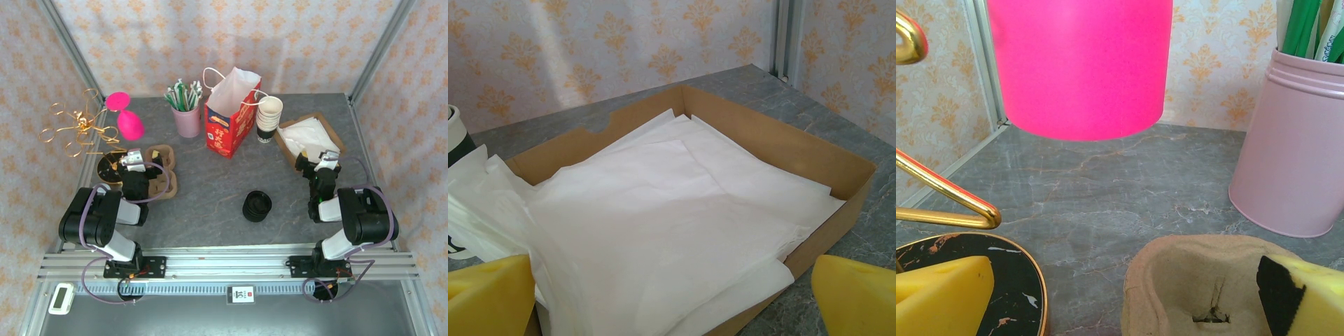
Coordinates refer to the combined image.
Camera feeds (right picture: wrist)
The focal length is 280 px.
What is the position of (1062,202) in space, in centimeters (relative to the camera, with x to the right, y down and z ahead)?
(-5.7, 3.6, 29.5)

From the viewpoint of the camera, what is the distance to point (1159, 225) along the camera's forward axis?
27.1 cm

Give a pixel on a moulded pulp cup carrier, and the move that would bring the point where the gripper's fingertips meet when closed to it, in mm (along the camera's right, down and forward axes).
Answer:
(1190,287), offset (40, 32, 60)

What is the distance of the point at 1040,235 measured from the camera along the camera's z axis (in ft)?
0.84

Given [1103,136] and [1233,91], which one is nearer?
[1103,136]

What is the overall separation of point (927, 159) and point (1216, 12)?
0.47 meters

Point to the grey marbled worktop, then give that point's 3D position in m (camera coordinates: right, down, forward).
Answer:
[1106, 189], at (-0.012, 0.024, 0.316)

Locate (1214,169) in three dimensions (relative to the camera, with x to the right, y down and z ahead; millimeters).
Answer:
(128, 1, 359)

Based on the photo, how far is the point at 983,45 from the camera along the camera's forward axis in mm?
455

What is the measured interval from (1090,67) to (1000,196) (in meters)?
0.24

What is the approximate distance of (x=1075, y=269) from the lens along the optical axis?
22.6 cm

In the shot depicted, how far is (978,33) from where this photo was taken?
44.3 centimetres

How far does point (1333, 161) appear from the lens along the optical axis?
0.22 metres

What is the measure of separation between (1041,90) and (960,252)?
6.56 inches

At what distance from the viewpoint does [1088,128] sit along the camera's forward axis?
0.12 m

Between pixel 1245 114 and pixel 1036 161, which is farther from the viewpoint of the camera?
pixel 1245 114

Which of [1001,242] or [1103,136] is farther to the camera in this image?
[1001,242]

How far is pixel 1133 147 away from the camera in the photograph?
40.1 cm

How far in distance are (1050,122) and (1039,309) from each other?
127 mm
